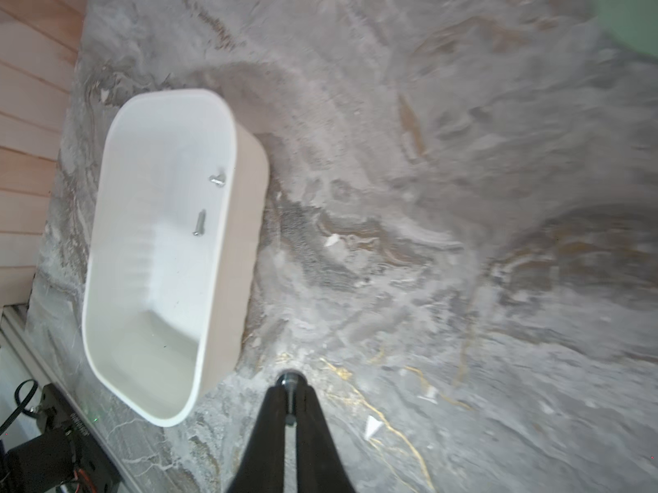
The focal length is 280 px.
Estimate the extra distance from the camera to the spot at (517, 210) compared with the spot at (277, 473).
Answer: 126 mm
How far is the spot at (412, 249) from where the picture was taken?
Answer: 205 mm
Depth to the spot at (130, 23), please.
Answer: 321 mm
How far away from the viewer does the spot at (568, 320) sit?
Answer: 177 mm
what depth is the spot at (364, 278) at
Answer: 215 mm
